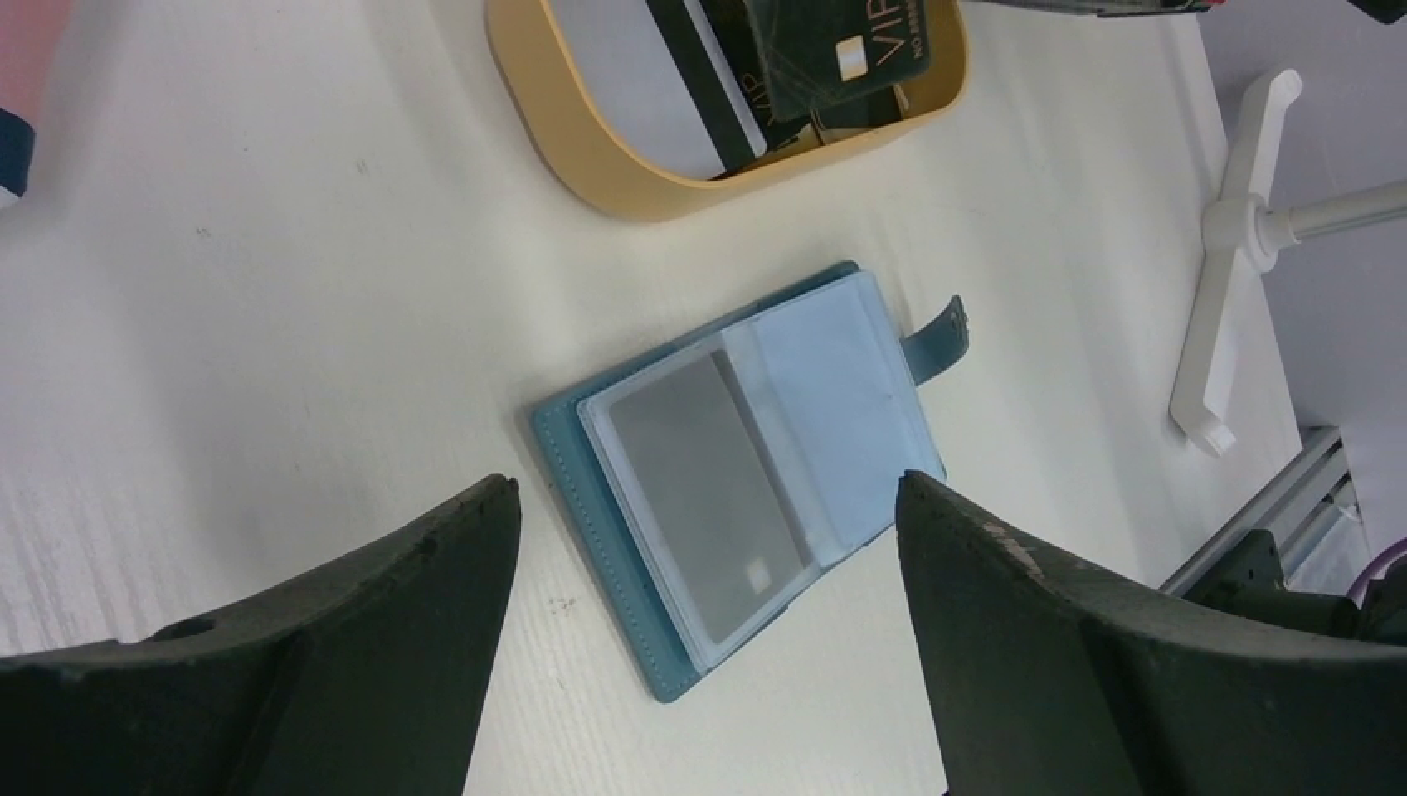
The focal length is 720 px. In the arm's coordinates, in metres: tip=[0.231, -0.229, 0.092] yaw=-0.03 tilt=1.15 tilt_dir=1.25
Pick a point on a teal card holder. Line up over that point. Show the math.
Teal card holder: pixel (830, 382)
Going straight down, the gripper lands at: (565, 504)
Offset right in the picture ≈ 0.103 m
Offset up in the picture ≈ 0.047 m
Picture right, in the arm's axes = (cos(yaw), sin(yaw)) = (cos(-0.03), sin(-0.03)) = (1.000, -0.030)
Picture up, in the arm's axes = (-sin(yaw), cos(yaw)) = (0.030, 1.000)
Move = offset right · picture right + offset up · picture up = 0.103 · (1.000, -0.030) + 0.047 · (0.030, 1.000) = (0.104, 0.044) m
Target = tip + move = (0.231, -0.229) + (0.104, 0.044) = (0.335, -0.185) m
Distance to move = √(0.104² + 0.044²) = 0.113 m
Lined up already (within 0.02 m)? 0.113 ≥ 0.02, so no
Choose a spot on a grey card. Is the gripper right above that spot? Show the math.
Grey card: pixel (705, 498)
Going straight down, the gripper lands at: (565, 504)
Offset right in the picture ≈ 0.047 m
Offset up in the picture ≈ 0.002 m
Picture right, in the arm's axes = (cos(yaw), sin(yaw)) = (cos(-0.03), sin(-0.03)) = (1.000, -0.030)
Picture up, in the arm's axes = (-sin(yaw), cos(yaw)) = (0.030, 1.000)
Move = offset right · picture right + offset up · picture up = 0.047 · (1.000, -0.030) + 0.002 · (0.030, 1.000) = (0.047, 0.001) m
Target = tip + move = (0.231, -0.229) + (0.047, 0.001) = (0.278, -0.228) m
Distance to move = √(0.047² + 0.001²) = 0.047 m
Lined up (within 0.02 m)? 0.047 ≥ 0.02, so no
